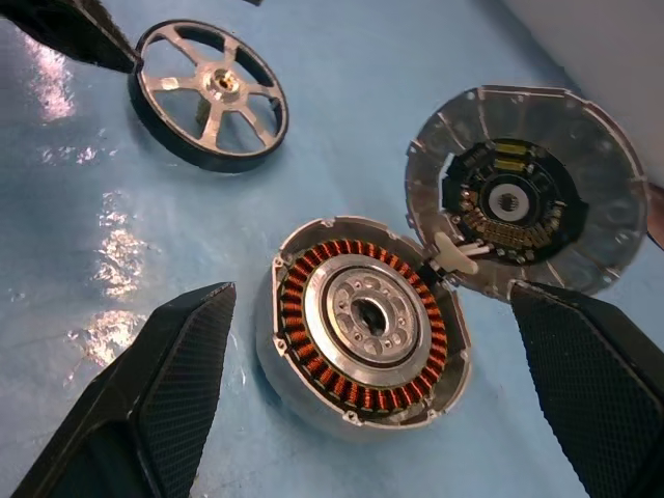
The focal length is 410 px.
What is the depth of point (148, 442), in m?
0.061
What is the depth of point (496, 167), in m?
0.170
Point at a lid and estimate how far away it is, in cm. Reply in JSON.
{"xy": [526, 175], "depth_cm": 16.4}
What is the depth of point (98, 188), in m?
0.189
